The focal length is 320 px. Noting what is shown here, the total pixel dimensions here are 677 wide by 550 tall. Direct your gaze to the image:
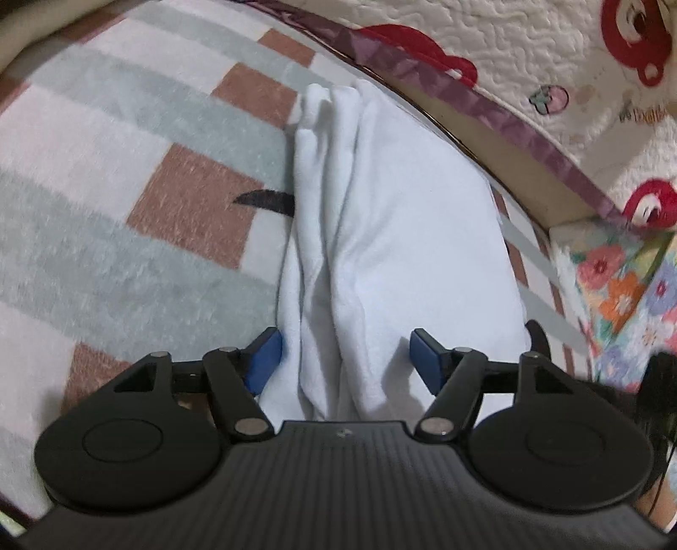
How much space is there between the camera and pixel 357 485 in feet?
0.151

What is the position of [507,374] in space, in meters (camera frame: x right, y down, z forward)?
(0.053, 0.036, 0.088)

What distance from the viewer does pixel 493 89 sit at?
1.258 ft

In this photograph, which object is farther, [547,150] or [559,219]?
[559,219]

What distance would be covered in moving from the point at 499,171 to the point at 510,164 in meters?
0.025

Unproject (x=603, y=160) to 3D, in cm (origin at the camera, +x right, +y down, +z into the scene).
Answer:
(47.8, -18.8, 41.3)

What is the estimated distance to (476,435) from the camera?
2.22 inches

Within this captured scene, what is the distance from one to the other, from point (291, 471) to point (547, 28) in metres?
0.538

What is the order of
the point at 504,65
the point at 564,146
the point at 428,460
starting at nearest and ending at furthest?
1. the point at 428,460
2. the point at 504,65
3. the point at 564,146

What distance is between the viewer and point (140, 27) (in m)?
0.191

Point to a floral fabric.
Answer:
(622, 296)

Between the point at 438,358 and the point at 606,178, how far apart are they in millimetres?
596

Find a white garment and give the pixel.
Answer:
[406, 237]

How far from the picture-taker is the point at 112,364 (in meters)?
0.106

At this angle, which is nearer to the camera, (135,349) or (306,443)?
(306,443)

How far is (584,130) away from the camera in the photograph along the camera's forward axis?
0.389 metres

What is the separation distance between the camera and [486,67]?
36.1cm

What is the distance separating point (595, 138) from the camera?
1.289ft

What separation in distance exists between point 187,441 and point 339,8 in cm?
46.4

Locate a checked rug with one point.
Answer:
(127, 178)
